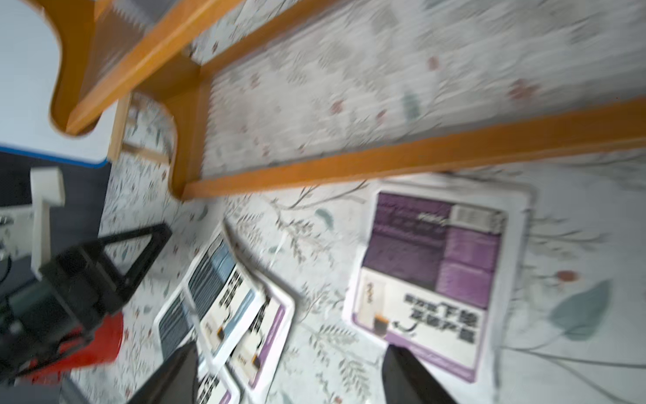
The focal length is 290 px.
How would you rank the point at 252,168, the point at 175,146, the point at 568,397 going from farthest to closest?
the point at 175,146 → the point at 252,168 → the point at 568,397

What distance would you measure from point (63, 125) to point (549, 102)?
0.402 metres

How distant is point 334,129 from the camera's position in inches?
10.73

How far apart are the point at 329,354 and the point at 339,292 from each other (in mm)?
45

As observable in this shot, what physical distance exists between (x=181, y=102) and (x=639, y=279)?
0.444 meters

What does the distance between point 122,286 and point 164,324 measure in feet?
0.411

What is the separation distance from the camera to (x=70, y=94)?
278 millimetres

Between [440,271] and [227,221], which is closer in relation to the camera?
[440,271]

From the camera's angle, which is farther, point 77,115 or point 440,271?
point 77,115

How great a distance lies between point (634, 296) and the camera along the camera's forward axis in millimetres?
153

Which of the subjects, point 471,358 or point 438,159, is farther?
point 438,159

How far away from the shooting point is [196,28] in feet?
0.445

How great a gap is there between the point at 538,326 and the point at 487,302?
25 millimetres

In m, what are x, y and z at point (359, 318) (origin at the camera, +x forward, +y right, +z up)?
(0.217, 0.025, -0.078)

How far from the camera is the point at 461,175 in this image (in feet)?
0.667

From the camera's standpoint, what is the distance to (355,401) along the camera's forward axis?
218mm

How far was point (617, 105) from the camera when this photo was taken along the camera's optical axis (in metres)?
0.159

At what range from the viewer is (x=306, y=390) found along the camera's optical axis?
0.242m

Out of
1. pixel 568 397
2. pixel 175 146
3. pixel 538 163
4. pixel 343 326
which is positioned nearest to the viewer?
pixel 568 397

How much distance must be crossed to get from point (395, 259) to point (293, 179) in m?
0.112

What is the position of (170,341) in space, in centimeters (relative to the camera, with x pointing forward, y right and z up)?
(33.7, -18.4, -15.5)

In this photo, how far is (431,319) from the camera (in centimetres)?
18.9

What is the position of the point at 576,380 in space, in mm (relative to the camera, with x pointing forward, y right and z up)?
(158, 123, -81)
